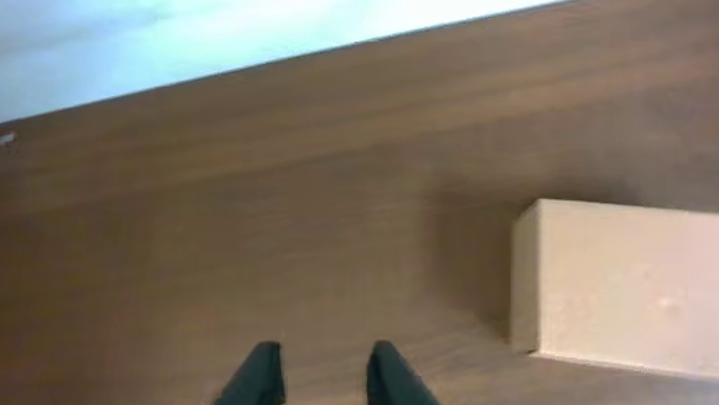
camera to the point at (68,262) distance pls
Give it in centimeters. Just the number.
54.5

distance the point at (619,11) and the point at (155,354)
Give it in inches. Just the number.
28.0

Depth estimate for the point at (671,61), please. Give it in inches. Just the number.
22.3

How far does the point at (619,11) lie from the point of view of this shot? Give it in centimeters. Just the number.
59.4

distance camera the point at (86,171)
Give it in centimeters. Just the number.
58.4

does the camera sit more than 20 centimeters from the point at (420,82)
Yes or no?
Yes.

